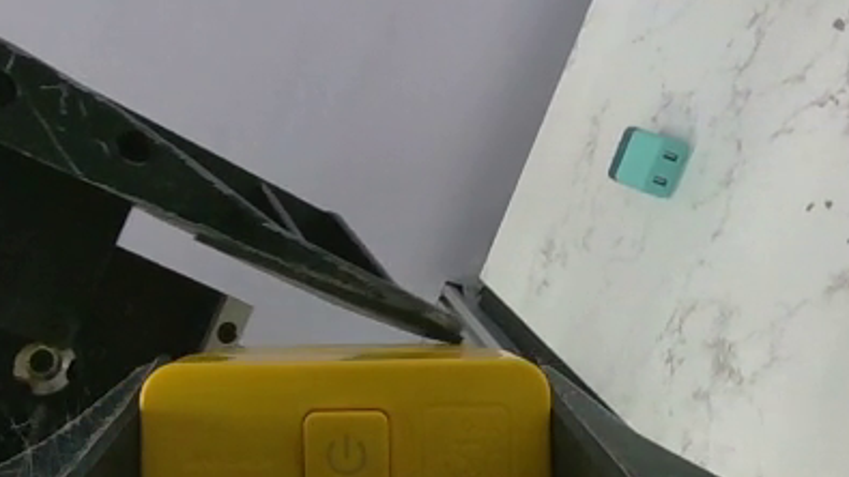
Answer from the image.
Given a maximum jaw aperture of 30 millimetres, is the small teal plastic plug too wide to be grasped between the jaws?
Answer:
yes
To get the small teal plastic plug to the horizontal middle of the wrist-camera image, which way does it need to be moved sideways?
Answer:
left
